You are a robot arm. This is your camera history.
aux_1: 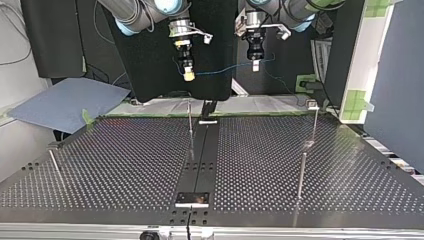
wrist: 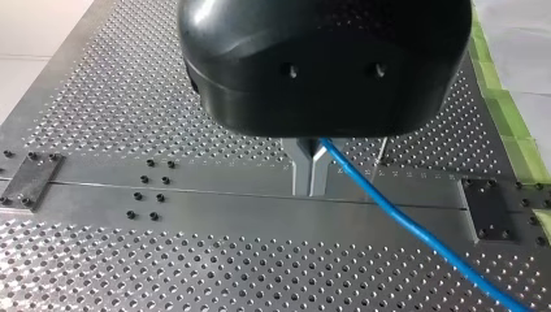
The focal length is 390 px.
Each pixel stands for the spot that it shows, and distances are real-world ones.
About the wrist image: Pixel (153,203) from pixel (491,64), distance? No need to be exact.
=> 658 millimeters
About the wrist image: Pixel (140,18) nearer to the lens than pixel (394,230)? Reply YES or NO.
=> NO
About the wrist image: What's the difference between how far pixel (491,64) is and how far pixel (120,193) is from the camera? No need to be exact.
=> 208 millimeters
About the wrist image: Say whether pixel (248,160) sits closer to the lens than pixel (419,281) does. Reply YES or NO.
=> NO
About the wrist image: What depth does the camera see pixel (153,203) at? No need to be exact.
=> 532 millimeters
